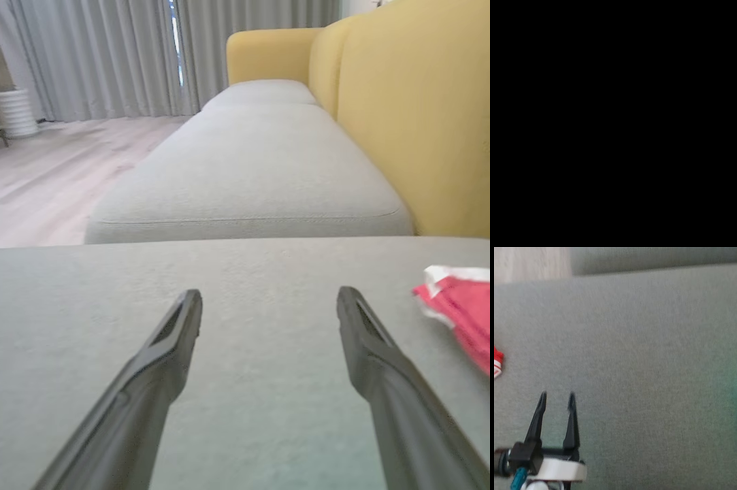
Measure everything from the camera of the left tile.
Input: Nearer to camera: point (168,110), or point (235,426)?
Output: point (235,426)
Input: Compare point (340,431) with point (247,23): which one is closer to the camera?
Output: point (340,431)
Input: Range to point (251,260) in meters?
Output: 0.34
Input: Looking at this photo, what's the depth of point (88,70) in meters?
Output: 3.46
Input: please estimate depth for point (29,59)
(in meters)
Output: 3.43
